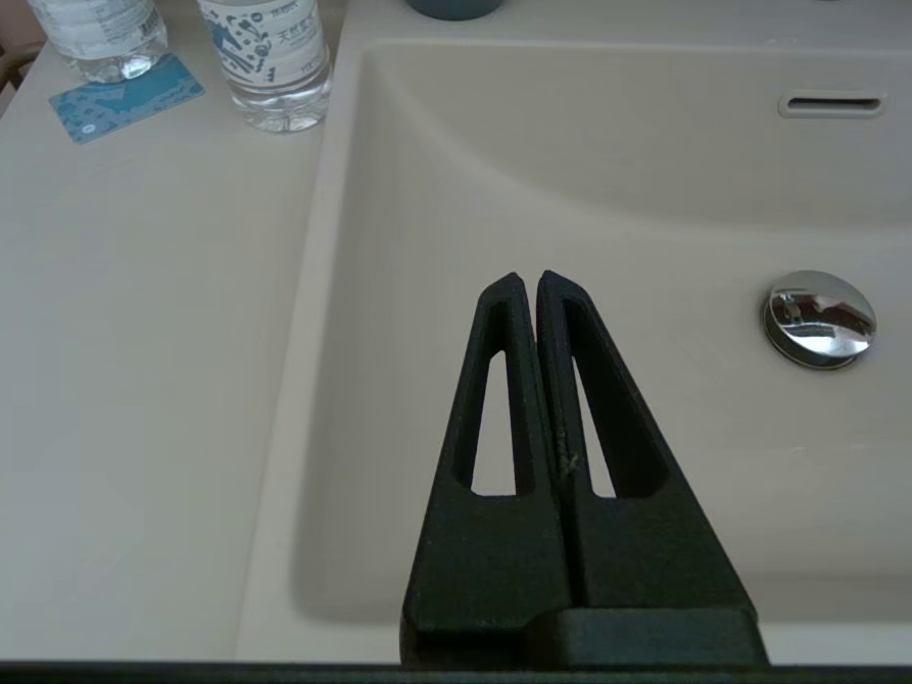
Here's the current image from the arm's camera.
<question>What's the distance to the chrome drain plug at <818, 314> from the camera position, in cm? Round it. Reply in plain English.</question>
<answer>Along the camera's viewing axis, the chrome drain plug at <818, 314> is 42 cm out.</answer>
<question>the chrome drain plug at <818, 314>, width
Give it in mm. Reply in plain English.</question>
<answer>The real-world width of the chrome drain plug at <818, 314> is close to 67 mm.</answer>
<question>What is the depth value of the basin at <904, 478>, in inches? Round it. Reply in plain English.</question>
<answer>The camera is separated from the basin at <904, 478> by 15 in.</answer>
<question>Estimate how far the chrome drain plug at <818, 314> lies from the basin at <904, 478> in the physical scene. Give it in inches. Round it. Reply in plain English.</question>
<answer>The distance separating the basin at <904, 478> and the chrome drain plug at <818, 314> is roughly 4 in.</answer>
